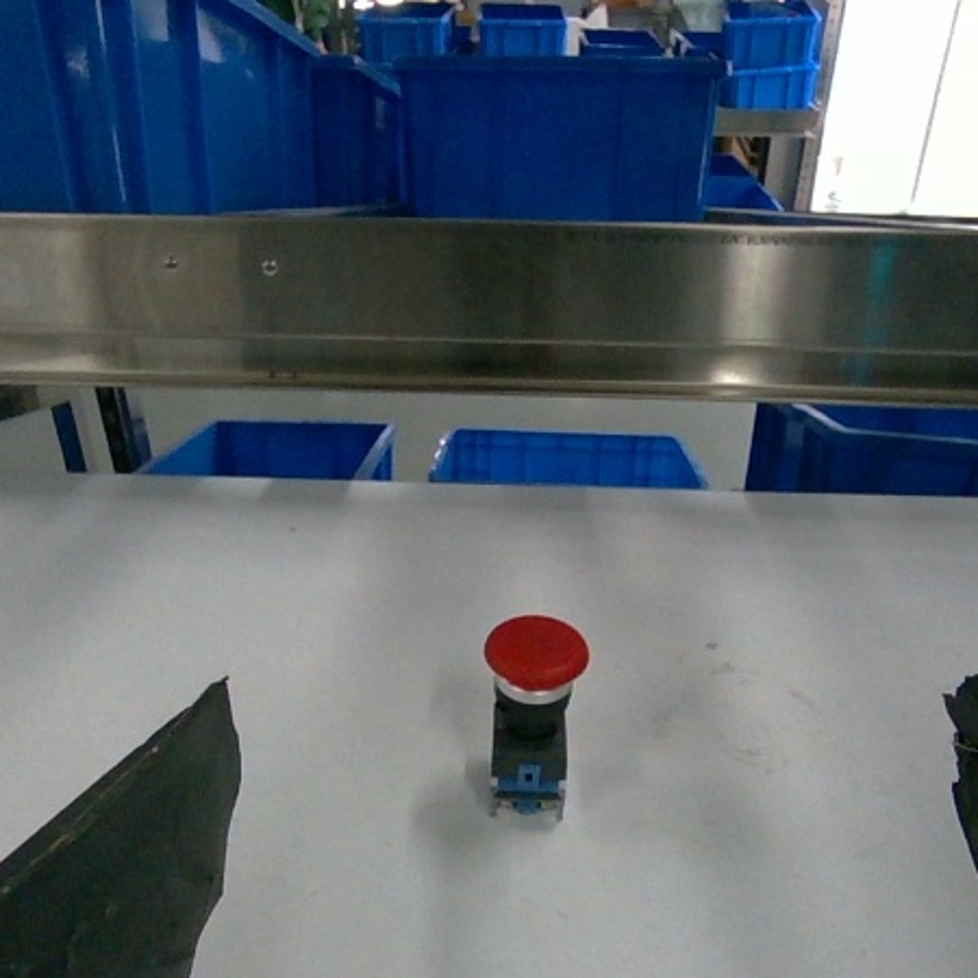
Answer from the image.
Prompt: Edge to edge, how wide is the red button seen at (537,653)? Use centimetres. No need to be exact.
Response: 4 cm

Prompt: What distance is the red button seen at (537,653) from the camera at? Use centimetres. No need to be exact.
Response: 32 cm

